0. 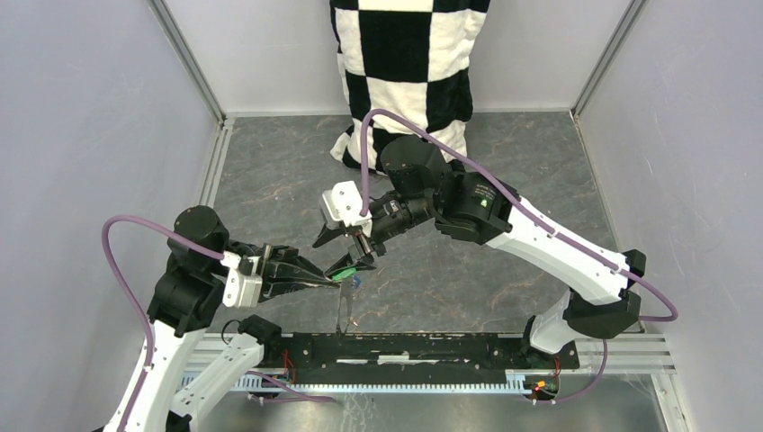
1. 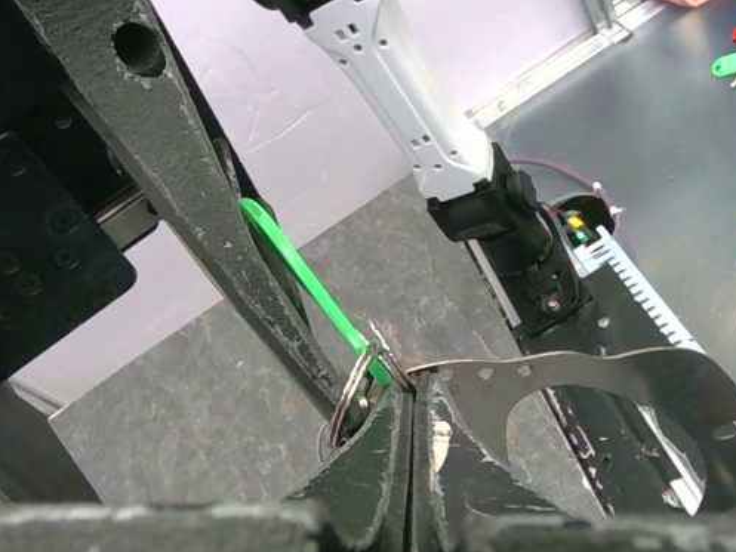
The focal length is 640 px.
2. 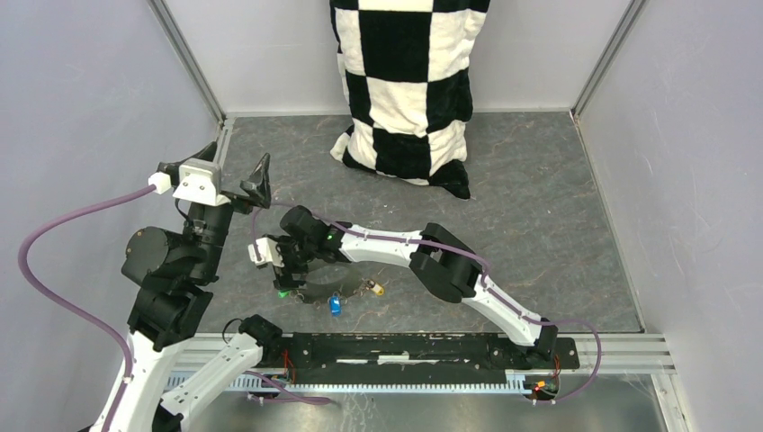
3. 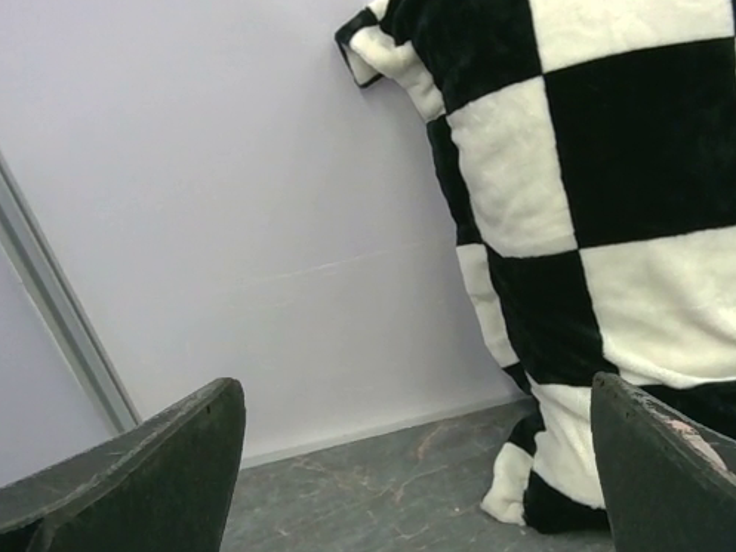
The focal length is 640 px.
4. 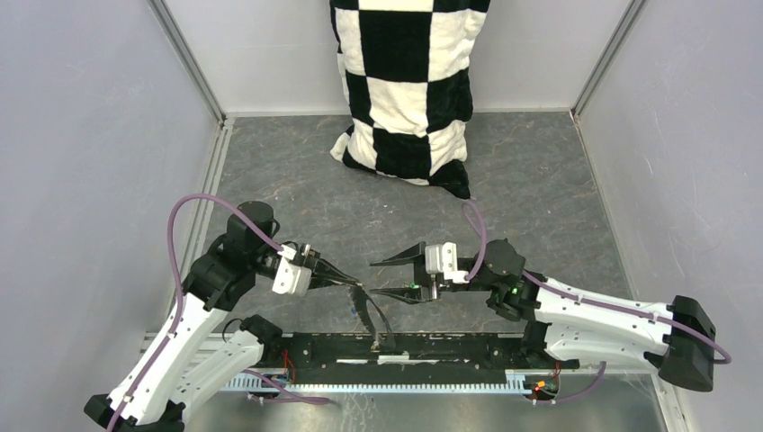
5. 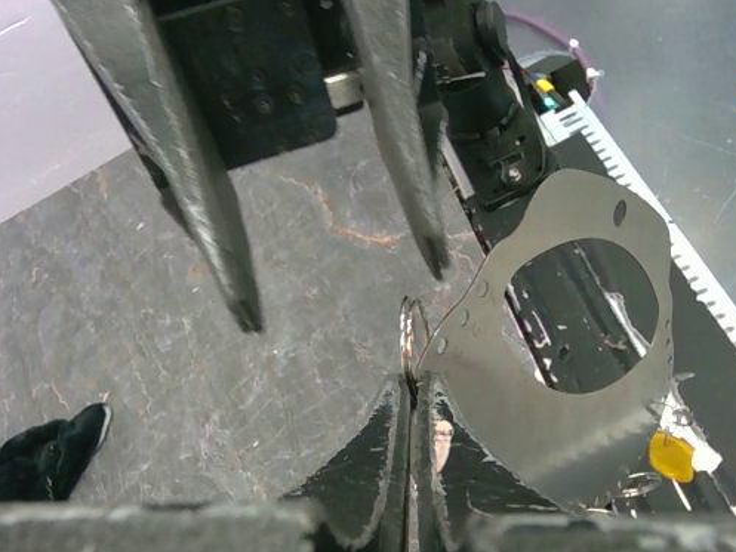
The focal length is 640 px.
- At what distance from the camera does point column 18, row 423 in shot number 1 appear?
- 13.5 cm.
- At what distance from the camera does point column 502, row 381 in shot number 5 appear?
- 16.5 cm.
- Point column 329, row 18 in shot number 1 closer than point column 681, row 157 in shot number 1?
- Yes.
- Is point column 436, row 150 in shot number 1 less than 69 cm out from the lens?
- Yes.
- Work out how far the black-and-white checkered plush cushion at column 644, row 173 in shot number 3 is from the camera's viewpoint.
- 51.6 cm.
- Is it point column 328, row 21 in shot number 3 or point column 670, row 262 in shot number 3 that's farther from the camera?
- Point column 328, row 21 in shot number 3.
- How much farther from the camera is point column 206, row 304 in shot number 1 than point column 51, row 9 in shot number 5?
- 26.6 cm.
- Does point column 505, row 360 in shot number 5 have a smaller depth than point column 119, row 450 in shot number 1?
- Yes.
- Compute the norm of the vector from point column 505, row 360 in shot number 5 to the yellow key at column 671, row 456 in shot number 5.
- 25.8 cm.
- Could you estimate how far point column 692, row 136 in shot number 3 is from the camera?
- 50.5 cm.
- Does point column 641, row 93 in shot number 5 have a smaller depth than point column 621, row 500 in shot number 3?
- No.
